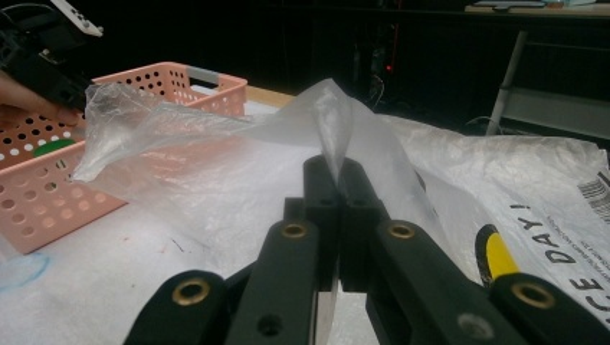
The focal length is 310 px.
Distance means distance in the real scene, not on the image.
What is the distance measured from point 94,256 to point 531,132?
5.559 feet

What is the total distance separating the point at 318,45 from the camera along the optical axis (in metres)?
1.424

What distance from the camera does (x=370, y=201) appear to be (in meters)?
0.081

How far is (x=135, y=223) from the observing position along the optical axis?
0.302 meters

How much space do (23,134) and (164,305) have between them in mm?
492

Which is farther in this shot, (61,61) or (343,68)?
(343,68)

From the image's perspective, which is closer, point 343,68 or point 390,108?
point 343,68

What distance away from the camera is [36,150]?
0.391 m

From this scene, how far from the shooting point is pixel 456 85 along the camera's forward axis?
5.256 ft

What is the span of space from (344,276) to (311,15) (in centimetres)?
127.4

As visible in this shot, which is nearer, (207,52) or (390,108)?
(207,52)

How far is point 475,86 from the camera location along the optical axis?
1.522 meters

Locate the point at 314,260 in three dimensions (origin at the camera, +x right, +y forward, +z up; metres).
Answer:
(0.002, 0.063, -0.018)

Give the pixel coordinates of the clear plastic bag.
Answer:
(216,157)

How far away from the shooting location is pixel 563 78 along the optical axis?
126.6 centimetres

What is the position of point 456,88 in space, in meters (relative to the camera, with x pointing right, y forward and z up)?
(0.785, 1.606, 0.434)

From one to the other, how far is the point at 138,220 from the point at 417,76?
1.771 metres

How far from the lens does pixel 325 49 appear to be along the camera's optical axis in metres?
1.478
